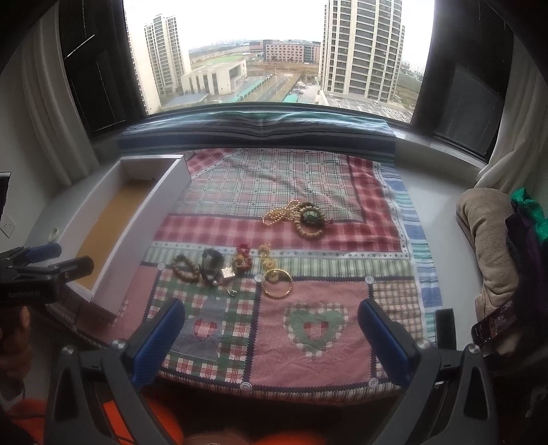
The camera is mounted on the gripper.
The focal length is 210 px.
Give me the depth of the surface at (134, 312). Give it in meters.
about 0.39 m

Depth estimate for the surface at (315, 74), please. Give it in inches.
about 25 in

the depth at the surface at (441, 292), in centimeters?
about 40 cm

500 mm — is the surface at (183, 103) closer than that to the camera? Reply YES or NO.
NO

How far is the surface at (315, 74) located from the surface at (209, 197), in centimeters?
about 63 cm

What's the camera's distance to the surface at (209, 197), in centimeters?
about 59 cm

